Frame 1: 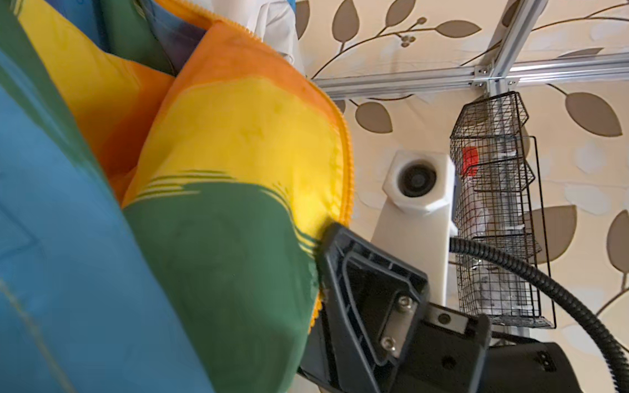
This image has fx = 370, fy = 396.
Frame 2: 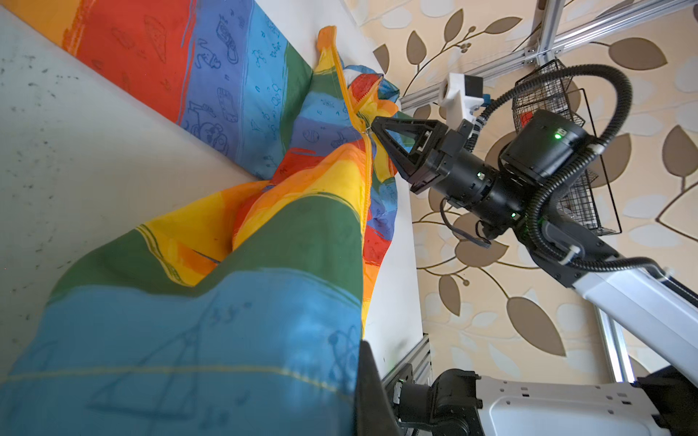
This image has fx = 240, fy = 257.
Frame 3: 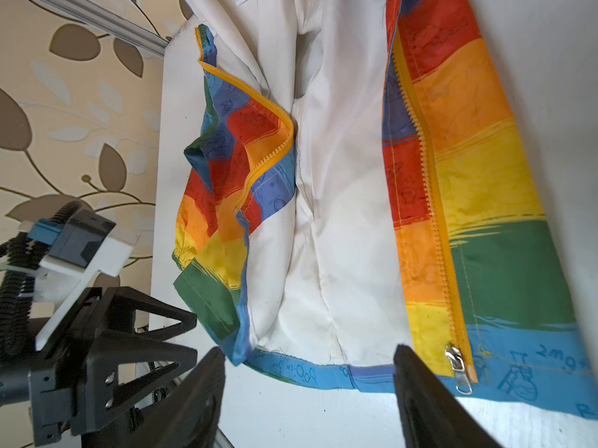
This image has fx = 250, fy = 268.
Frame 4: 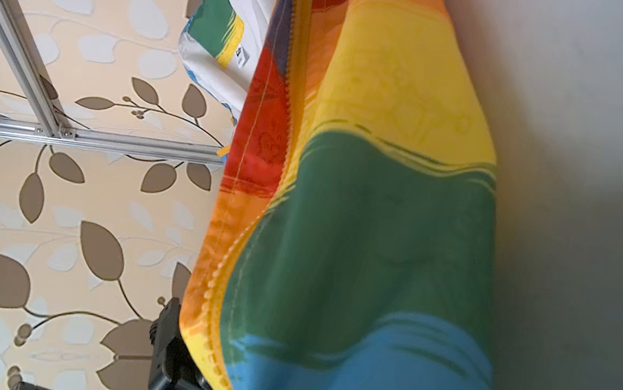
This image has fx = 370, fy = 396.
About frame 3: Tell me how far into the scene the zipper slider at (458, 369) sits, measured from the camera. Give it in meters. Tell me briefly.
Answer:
0.17 meters.
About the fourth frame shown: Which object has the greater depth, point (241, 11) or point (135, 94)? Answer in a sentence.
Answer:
It would be point (135, 94).
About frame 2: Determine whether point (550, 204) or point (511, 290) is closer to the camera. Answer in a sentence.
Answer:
Point (550, 204) is closer.
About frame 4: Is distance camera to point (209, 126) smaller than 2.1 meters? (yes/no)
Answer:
Yes
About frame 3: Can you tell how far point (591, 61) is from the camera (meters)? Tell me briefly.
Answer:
Depth: 0.13 meters.
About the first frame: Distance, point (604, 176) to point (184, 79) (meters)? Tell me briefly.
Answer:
About 0.91 meters apart.
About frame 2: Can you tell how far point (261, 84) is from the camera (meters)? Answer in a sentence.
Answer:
That's 0.27 meters.
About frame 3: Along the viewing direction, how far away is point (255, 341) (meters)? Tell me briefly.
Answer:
Roughly 0.30 meters from the viewpoint.
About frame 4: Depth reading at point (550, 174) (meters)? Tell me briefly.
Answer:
About 0.12 meters from the camera.
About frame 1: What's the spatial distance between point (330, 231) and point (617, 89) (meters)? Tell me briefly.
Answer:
Straight line: 0.97 meters.
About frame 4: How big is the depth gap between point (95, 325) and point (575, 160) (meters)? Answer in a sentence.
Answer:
My estimate is 0.59 meters.
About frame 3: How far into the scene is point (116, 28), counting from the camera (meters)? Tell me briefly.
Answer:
0.62 meters.
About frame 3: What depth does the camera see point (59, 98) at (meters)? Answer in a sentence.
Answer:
The camera is 0.58 meters from point (59, 98).
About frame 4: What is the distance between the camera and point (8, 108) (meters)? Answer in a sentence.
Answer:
I'd estimate 0.73 meters.
